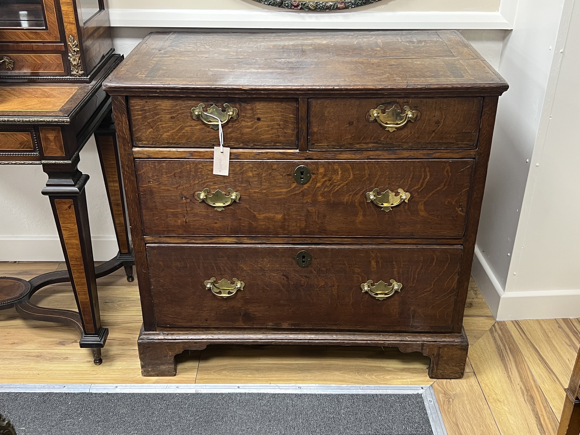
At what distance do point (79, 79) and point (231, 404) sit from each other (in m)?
1.07

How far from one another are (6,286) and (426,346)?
1469mm

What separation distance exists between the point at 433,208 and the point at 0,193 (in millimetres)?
1680

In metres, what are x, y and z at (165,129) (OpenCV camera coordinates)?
(-0.32, -0.23, 1.48)

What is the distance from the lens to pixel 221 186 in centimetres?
154

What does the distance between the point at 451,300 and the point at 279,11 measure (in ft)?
3.56

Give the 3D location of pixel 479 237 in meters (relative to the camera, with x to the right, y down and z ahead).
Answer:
(0.75, 0.08, 2.27)

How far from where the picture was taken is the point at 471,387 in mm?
1796

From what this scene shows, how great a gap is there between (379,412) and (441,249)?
52 centimetres

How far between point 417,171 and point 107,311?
1275 mm

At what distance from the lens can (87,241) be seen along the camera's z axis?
168 centimetres

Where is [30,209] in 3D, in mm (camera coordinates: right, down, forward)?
(-1034, -31, 2301)

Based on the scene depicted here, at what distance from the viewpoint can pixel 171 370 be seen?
5.99ft

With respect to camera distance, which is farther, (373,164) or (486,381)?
(486,381)

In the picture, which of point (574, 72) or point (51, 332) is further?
point (51, 332)

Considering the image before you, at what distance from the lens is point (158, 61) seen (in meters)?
1.58

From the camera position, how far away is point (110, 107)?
1.89 meters

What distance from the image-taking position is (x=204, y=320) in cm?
176

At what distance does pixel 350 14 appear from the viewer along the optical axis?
6.29 ft

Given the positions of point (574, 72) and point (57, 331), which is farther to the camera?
point (57, 331)

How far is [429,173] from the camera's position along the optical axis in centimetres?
152
